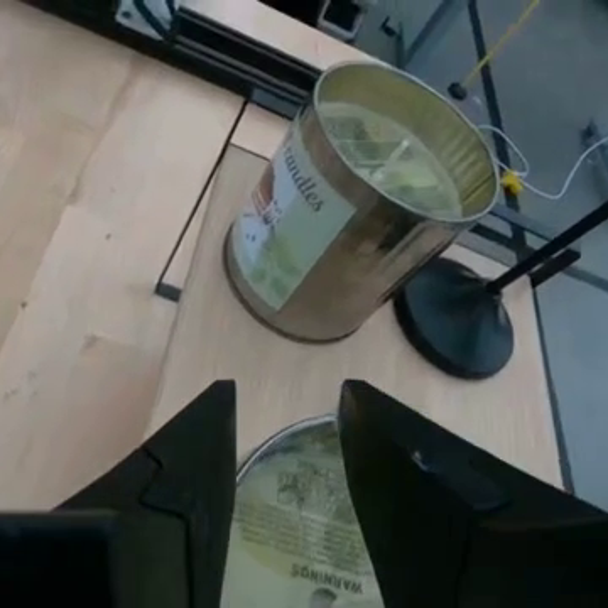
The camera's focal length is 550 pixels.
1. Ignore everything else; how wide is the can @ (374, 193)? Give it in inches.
2.6 in.
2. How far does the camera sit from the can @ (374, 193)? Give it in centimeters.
17.5 cm.
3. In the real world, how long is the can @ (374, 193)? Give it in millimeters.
117 mm.
